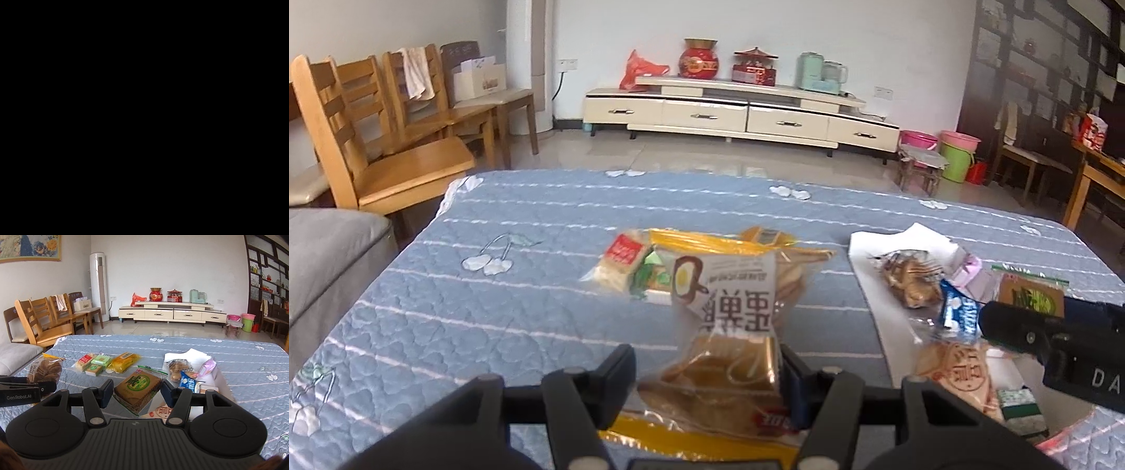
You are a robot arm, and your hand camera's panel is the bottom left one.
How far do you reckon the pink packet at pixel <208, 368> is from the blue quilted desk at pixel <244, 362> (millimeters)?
About 233 millimetres
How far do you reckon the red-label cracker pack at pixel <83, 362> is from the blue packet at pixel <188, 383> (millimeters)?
About 330 millimetres
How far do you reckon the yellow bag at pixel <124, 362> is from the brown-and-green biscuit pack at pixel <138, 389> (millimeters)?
About 285 millimetres
